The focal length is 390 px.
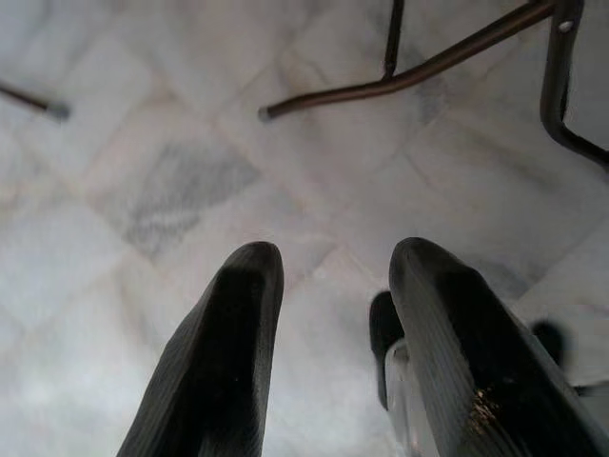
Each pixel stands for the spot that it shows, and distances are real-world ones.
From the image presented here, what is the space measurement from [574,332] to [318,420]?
0.447m

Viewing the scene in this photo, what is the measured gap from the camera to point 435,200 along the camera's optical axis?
664 millimetres

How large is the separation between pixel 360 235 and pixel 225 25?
1.705 feet

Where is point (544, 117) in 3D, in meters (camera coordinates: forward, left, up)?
(0.478, -0.297, 0.143)

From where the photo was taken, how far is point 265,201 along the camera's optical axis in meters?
0.668

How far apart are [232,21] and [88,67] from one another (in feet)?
1.038

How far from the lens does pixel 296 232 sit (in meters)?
0.660

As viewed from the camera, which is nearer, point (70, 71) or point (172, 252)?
point (172, 252)

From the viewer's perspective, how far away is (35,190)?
69.6 centimetres

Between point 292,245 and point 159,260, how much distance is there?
0.764 ft

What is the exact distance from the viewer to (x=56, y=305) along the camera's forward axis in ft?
2.176

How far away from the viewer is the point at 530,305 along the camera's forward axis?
0.641 meters

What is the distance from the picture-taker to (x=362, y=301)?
0.644m

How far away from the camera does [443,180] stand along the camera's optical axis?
0.669 m

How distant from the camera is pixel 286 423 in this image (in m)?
0.627

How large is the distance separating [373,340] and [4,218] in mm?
685

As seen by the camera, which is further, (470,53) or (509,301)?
(509,301)

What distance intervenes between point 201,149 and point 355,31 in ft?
1.227

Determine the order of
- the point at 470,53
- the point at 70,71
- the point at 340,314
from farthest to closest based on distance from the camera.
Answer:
the point at 70,71 > the point at 340,314 > the point at 470,53

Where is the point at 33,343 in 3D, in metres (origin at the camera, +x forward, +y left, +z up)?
(0.657, 0.470, -0.191)

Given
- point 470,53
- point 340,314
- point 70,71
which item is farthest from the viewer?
point 70,71

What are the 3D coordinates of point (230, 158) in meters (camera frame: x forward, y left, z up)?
(0.682, 0.137, 0.130)
